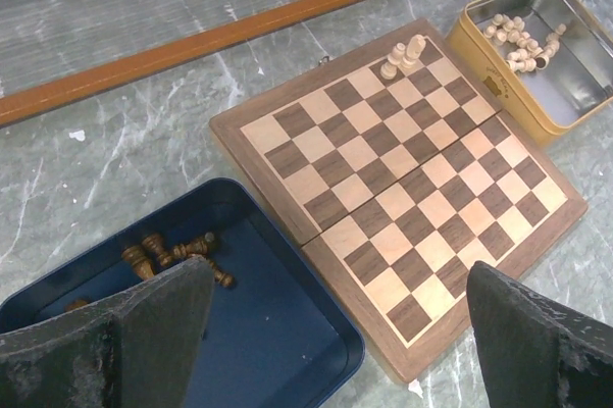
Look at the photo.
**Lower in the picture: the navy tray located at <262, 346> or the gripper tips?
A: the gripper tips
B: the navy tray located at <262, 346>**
B

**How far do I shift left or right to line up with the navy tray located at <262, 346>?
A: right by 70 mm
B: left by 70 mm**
B

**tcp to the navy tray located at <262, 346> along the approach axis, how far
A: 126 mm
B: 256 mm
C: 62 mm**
C

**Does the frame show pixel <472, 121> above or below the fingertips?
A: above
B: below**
A

